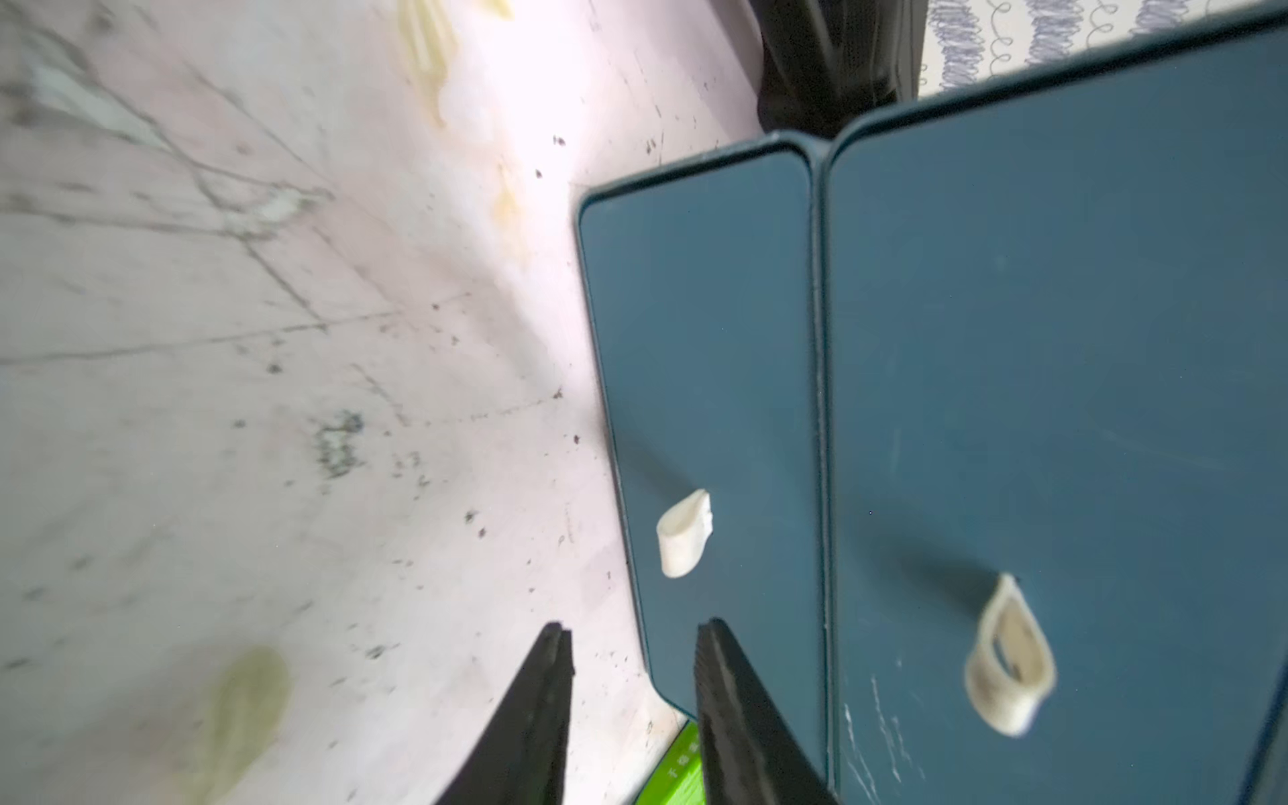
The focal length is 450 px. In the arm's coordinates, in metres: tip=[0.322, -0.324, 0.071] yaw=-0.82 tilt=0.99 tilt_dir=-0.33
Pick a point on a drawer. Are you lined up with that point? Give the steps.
Drawer: at (703, 349)
Where the gripper would land if lowered straight down: (488, 579)
Error right in the image ≈ 0.035 m
Error up in the image ≈ 0.059 m
Image right, in the arm's axes = (cos(yaw), sin(yaw)) = (cos(-0.82), sin(-0.82)) = (0.682, -0.731)
Image up, in the arm's axes = (-sin(yaw), cos(yaw)) = (0.731, 0.682)
Move = error right * image right + error up * image up = 0.035 * (0.682, -0.731) + 0.059 * (0.731, 0.682) = (0.067, 0.015) m
Goal = tip + move = (0.322, -0.324) + (0.067, 0.015) = (0.389, -0.309) m
Distance to move = sqrt(0.067^2 + 0.015^2) = 0.069 m
Lined up (within 0.02 m)? 0.069 >= 0.02, so no
